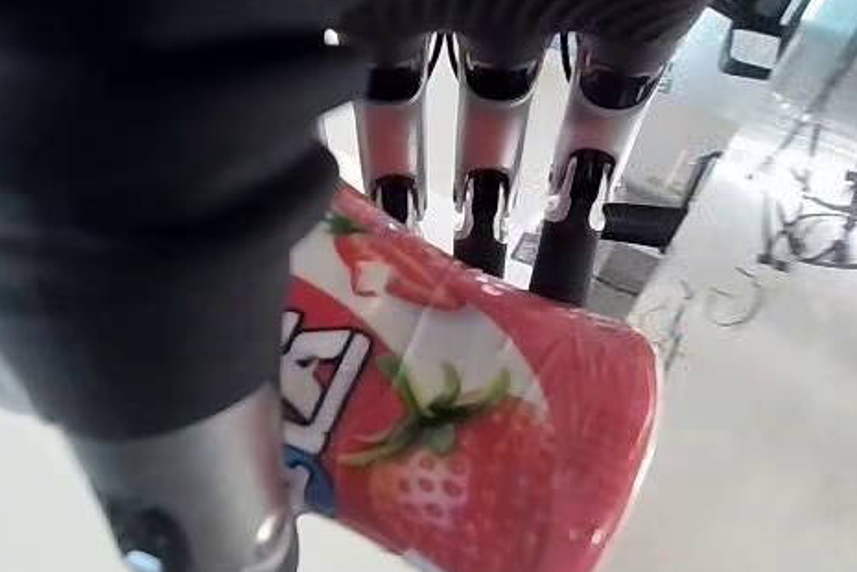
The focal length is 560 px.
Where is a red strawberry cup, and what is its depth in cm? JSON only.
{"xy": [469, 416], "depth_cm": 9.2}
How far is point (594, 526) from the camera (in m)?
0.085
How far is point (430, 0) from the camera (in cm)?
7.4
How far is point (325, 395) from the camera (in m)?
0.094
